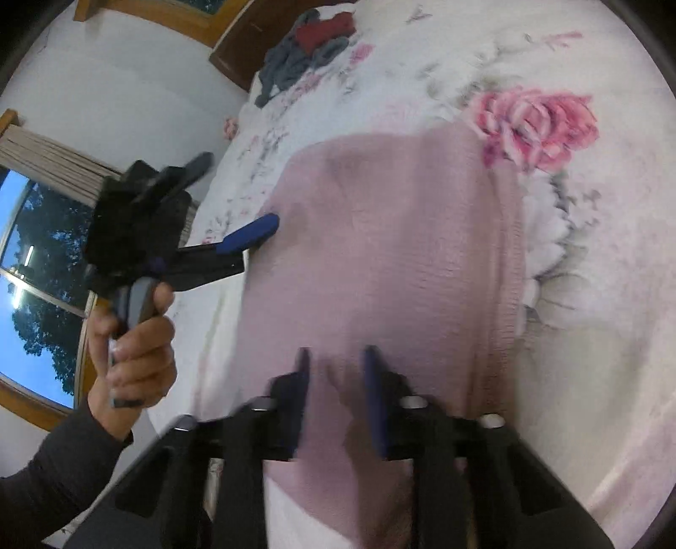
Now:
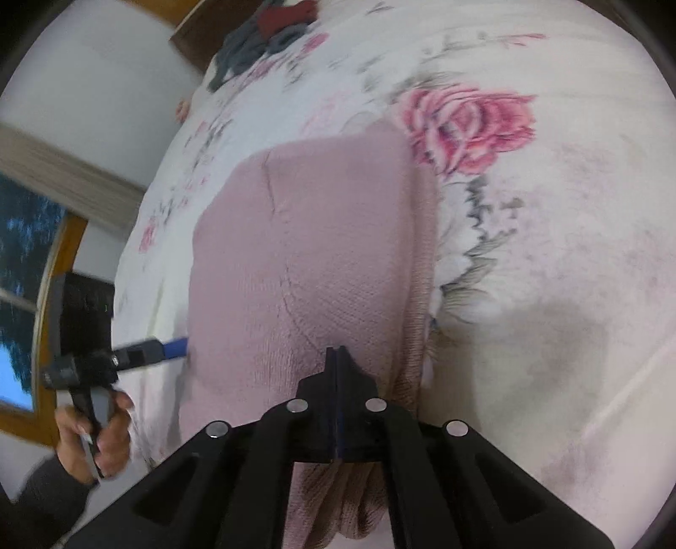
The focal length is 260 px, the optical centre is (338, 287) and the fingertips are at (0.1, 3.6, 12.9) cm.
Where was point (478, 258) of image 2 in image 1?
[571, 246]
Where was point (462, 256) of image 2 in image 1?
[555, 245]
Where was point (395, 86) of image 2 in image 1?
[459, 90]
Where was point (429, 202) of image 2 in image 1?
[512, 196]
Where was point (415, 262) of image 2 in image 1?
[504, 253]
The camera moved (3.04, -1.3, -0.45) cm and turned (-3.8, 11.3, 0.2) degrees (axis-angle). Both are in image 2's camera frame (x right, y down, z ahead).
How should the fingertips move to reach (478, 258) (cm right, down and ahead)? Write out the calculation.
Same point in image 1: (571, 246)
Lens distortion: too large to triangulate
Estimated depth ≈ 12.1 cm
Right of the camera ≈ 7.4 cm
Down from the camera ≈ -1.5 cm
Offset = (right, down, depth) - fingertips = (7.4, -1.5, 12.1) - (0.1, 3.6, 12.9) = (7.3, -5.1, -0.8) cm
Would the fingertips close on that exact spot? no
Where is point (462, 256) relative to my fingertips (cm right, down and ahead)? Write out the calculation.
Same point in image 1: (555, 245)
Lens distortion: too large to triangulate
Estimated depth ≈ 12.7 cm
Right of the camera ≈ 6.6 cm
Down from the camera ≈ -1.6 cm
Offset = (right, down, depth) - fingertips = (6.6, -1.6, 12.7) - (0.1, 3.6, 12.9) = (6.5, -5.2, -0.2) cm
Would the fingertips close on that exact spot? no
